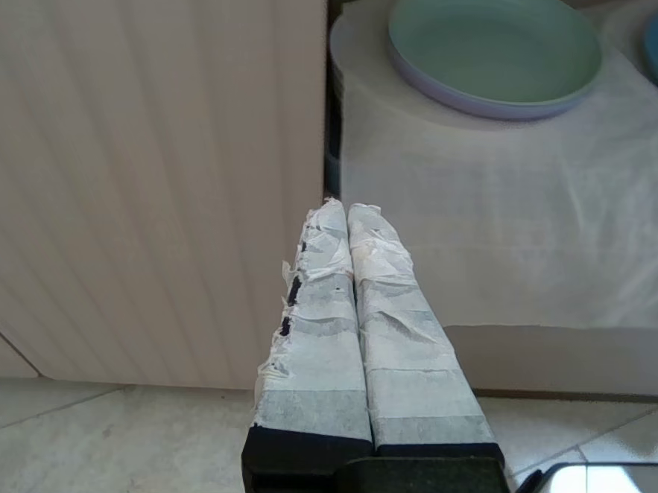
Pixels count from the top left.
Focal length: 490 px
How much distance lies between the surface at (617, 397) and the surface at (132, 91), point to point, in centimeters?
~75.1 cm
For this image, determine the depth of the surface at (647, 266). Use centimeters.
~45.4 cm
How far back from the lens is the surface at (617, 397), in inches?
~28.2 in
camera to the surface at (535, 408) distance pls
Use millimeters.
~727 mm
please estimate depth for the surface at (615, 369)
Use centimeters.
~64.4 cm
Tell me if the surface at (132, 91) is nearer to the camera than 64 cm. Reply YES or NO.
YES
